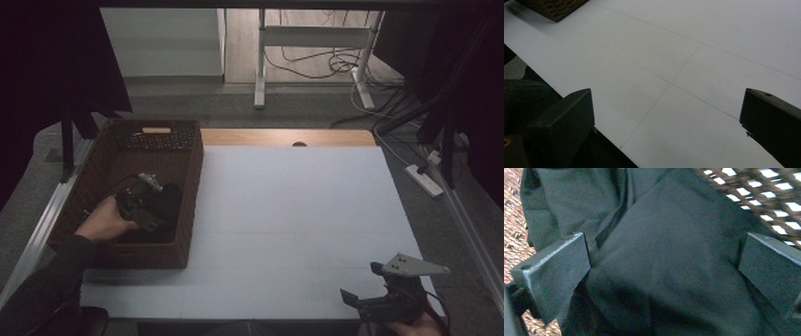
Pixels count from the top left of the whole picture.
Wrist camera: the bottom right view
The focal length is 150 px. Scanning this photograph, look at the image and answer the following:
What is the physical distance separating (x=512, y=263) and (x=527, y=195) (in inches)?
2.34

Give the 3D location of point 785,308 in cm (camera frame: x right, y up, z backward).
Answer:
(5.7, -2.4, -6.5)

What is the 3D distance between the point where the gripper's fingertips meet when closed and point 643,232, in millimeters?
19

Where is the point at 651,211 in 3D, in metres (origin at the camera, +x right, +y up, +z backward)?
(-0.001, 0.035, -0.129)

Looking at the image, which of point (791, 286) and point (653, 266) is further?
point (653, 266)

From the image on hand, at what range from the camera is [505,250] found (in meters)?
0.12

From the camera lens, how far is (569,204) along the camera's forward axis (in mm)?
107

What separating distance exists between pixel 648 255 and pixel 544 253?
2.27 inches

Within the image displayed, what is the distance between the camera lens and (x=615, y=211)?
0.11m

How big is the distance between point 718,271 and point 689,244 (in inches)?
1.34

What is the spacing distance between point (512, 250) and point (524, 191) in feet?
0.17

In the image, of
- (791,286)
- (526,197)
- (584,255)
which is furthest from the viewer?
(526,197)

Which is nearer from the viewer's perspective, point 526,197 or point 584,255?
point 584,255

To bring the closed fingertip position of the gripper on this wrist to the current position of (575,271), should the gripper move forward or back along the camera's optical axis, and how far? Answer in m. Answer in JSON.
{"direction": "back", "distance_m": 0.030}

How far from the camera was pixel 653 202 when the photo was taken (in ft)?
0.43

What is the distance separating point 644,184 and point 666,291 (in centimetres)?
9.2

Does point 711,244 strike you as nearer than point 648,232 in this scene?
Yes

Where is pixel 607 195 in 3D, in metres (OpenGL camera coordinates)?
(-0.035, 0.044, -0.116)

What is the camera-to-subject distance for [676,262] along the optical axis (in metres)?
0.10

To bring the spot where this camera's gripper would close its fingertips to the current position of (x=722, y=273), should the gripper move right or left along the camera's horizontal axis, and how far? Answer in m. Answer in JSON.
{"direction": "right", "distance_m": 0.040}

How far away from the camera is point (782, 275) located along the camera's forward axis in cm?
6.5

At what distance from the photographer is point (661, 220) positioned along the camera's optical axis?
5.05 inches

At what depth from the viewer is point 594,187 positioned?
0.369ft

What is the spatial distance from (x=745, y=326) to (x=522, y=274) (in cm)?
12.9

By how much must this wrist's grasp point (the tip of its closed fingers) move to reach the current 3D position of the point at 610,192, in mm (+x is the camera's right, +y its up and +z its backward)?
(-39, 44, -15)

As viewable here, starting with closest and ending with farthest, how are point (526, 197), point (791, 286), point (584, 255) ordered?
point (791, 286), point (584, 255), point (526, 197)

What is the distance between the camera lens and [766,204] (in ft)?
0.32
